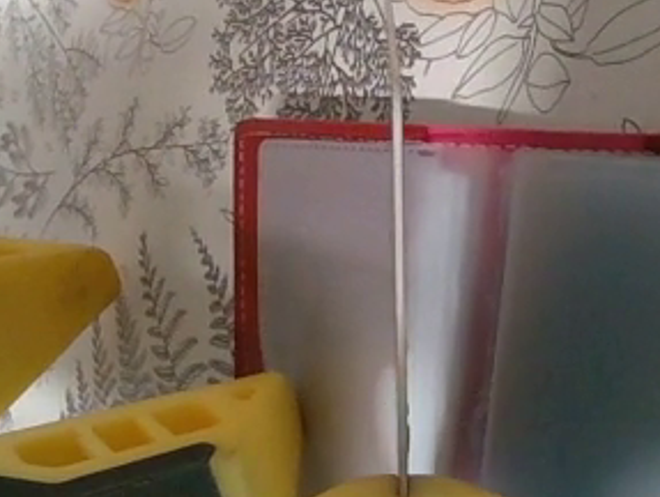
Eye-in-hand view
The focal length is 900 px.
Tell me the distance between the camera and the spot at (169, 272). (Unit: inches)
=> 9.7
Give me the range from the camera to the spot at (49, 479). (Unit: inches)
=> 5.5
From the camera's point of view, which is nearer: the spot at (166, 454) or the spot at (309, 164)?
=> spot at (166, 454)
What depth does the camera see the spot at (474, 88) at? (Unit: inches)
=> 6.2
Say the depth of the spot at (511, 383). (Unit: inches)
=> 5.7
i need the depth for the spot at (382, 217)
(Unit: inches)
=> 6.4
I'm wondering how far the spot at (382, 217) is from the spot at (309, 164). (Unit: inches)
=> 1.0
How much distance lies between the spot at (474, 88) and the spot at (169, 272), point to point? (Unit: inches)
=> 4.6
